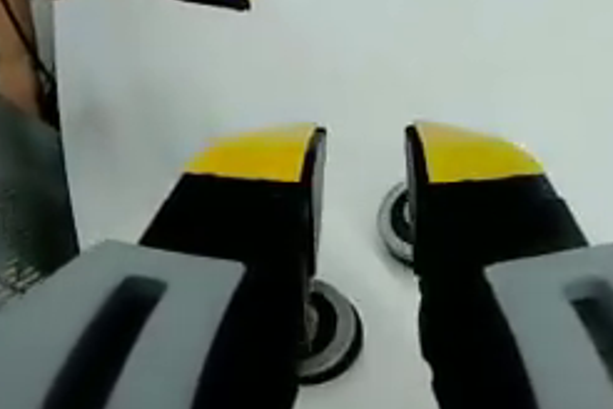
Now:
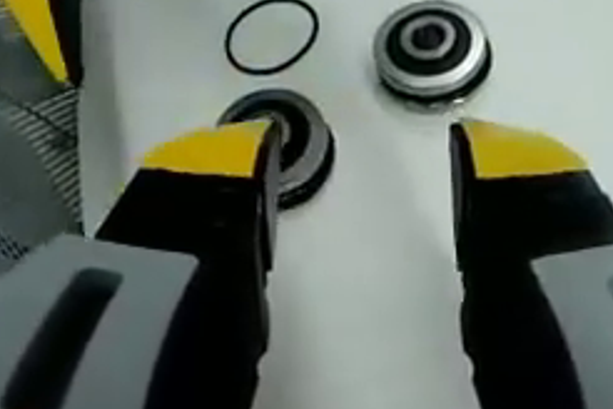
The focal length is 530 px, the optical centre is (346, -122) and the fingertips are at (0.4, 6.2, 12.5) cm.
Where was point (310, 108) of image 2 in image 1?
[336, 295]
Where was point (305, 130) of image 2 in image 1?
[332, 318]
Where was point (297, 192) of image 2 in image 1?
[326, 372]
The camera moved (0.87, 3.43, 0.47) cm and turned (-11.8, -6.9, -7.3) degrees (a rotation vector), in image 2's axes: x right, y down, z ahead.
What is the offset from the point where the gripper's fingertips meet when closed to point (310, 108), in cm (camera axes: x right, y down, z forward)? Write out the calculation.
Match in image 1: (336, 295)
Lens distortion: too large to triangulate
Estimated depth ≈ 17.1 cm
Right of the camera ≈ -1.3 cm
Down from the camera ≈ 8.0 cm
Offset = (right, down, depth) - fingertips = (-1.3, 8.0, 17.1) - (0.4, 6.2, 12.5) = (-1.7, 1.8, 4.6) cm
Between the fingers? no
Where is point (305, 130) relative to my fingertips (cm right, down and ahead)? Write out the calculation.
Match in image 1: (332, 318)
Lens distortion: too large to triangulate
Estimated depth ≈ 16.3 cm
Right of the camera ≈ -1.4 cm
Down from the camera ≈ 8.4 cm
Offset = (right, down, depth) - fingertips = (-1.4, 8.4, 16.3) - (0.4, 6.2, 12.5) = (-1.8, 2.2, 3.8) cm
Between the fingers? no
